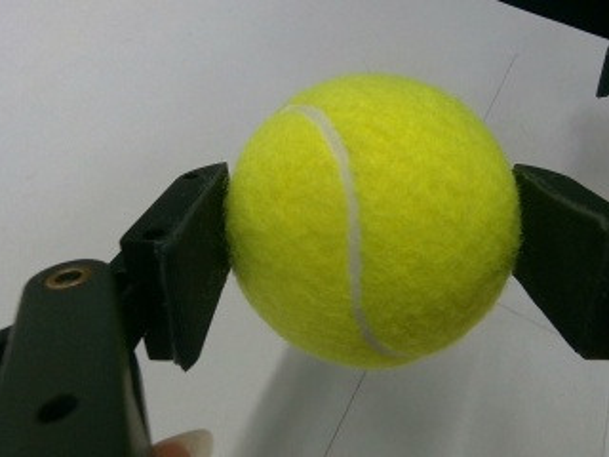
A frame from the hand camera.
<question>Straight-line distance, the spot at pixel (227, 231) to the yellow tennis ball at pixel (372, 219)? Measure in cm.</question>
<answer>Around 3.9 centimetres, point to point.</answer>
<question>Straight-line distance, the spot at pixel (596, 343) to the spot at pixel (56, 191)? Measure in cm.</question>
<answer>Around 21.3 centimetres, point to point.</answer>
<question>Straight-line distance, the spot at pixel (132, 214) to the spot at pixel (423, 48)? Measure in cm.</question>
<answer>Around 21.3 centimetres, point to point.</answer>
